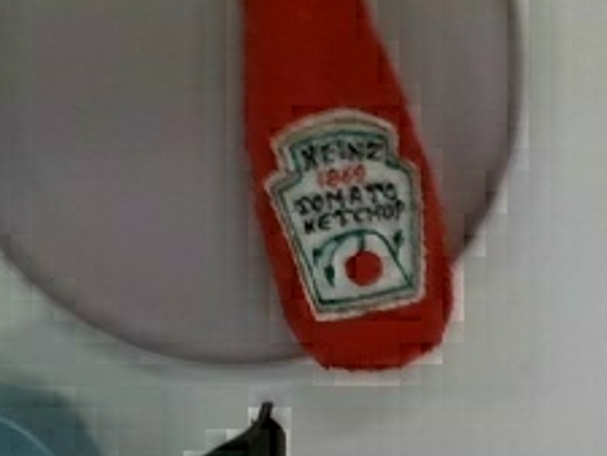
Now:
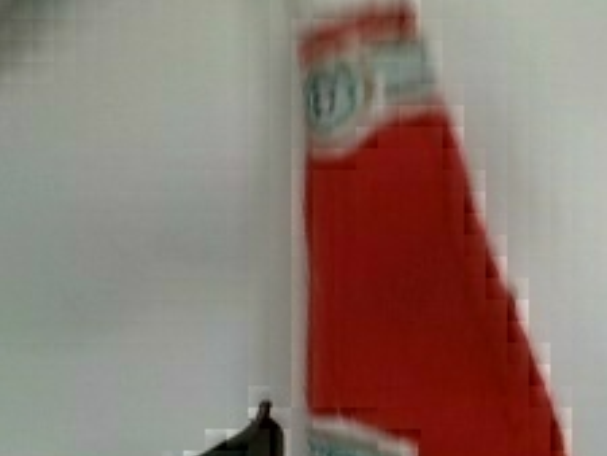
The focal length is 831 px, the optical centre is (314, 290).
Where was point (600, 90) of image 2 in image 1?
out of view
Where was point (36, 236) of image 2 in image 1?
out of view
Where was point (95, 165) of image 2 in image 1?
out of view
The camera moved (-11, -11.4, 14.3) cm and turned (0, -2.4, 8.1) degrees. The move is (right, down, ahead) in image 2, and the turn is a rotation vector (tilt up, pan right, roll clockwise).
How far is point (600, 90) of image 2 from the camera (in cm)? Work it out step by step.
In image 1: out of view, so can't triangulate
Depth by eye ≈ 24.0 cm
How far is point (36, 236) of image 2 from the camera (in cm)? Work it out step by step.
In image 1: out of view, so can't triangulate
Depth by eye ≈ 22.6 cm
